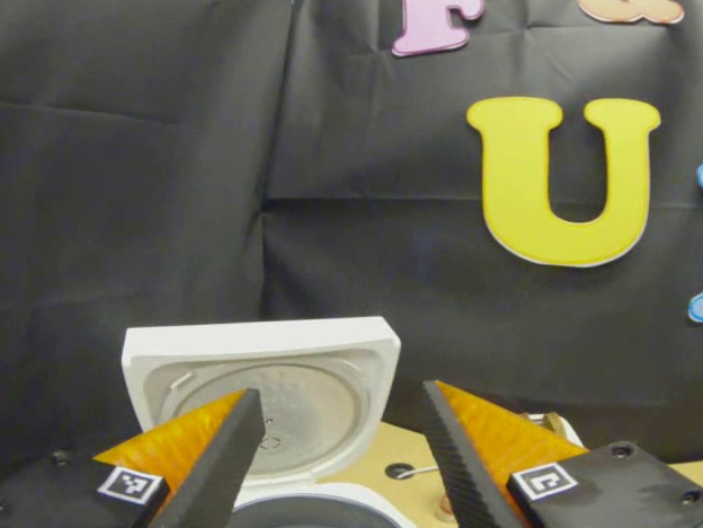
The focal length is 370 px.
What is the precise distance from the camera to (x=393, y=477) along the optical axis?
589 mm

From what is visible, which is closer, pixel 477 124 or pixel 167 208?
pixel 477 124

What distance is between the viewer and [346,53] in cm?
73.1

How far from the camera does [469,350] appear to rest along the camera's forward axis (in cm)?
64.7

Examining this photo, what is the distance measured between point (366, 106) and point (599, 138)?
488 millimetres

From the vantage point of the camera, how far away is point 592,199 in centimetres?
51.1

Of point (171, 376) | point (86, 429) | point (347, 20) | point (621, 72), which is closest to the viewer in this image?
point (171, 376)

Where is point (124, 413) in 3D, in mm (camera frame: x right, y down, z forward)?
(-474, 373, 590)

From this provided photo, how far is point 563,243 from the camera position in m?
0.54

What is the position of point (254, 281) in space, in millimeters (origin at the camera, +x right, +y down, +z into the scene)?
(-232, 50, 835)

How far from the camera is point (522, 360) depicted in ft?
1.96

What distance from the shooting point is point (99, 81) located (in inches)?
19.10

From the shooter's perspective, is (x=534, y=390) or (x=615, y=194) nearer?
(x=615, y=194)

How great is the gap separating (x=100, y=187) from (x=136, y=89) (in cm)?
24.4

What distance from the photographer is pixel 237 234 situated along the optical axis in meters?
0.79

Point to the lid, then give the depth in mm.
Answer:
(267, 385), 287 mm

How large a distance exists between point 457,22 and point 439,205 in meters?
0.48

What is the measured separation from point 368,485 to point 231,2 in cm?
130.2
